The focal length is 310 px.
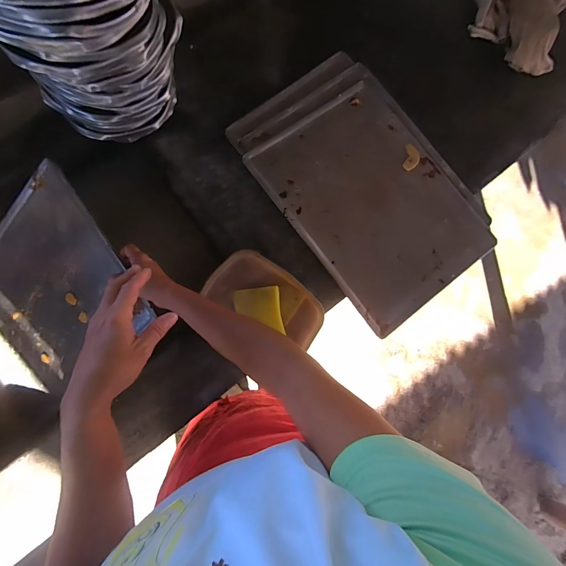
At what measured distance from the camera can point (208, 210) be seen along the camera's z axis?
622 mm

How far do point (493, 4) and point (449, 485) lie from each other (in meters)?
0.996

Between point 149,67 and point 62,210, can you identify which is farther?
point 62,210

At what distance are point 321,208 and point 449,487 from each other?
51.1 cm

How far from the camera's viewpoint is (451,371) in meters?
1.391

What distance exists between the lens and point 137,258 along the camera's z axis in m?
0.468

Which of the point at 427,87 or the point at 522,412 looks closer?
the point at 427,87

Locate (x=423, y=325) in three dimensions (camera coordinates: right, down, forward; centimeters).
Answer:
(62.4, 19.0, 139.4)

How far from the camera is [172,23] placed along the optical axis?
1.520 ft

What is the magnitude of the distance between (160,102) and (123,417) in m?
0.550

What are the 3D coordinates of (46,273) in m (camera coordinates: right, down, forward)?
(-0.417, -0.017, 0.552)

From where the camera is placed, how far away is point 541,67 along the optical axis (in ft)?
2.333

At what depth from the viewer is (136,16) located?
38.7 centimetres

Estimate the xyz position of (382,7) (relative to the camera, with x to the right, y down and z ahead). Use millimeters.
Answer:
(240, -668, 760)

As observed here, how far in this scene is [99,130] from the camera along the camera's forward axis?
0.547 m

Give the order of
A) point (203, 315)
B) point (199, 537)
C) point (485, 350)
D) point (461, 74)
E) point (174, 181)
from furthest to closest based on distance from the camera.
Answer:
point (485, 350) → point (461, 74) → point (174, 181) → point (203, 315) → point (199, 537)

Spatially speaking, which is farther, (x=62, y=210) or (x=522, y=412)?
(x=522, y=412)

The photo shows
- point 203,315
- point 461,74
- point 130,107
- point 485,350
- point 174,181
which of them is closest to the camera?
point 203,315

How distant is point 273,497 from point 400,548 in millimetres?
88

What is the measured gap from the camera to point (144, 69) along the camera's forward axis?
0.449 metres

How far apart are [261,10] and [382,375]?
1.288 meters

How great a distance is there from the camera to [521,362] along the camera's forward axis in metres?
1.436

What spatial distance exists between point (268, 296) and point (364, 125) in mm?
425
